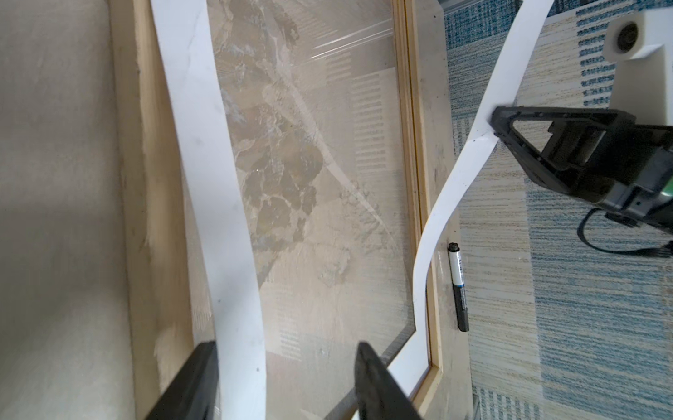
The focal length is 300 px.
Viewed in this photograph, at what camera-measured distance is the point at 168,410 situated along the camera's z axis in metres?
0.065

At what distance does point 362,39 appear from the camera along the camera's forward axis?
0.941 ft

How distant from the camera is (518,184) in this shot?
0.609 m

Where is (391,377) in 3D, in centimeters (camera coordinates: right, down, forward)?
(1.3, 3.9, 8.3)

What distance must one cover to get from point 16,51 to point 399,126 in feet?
1.114

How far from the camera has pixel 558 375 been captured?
62.0cm

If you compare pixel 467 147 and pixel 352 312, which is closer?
pixel 352 312

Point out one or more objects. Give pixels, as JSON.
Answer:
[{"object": "cut-out window", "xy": [205, 159]}]

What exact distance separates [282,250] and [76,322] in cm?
10.6

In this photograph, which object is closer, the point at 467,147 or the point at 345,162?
the point at 345,162

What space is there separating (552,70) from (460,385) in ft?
1.685

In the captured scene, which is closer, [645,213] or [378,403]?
[378,403]

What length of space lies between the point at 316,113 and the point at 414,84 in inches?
7.97

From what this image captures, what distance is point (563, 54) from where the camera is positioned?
55.4 cm

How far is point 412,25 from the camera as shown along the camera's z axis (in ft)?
1.204

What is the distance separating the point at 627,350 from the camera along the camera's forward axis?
0.569 m

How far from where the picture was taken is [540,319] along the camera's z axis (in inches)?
24.42

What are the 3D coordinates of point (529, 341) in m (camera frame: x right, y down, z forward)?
(0.336, 0.216, 0.633)
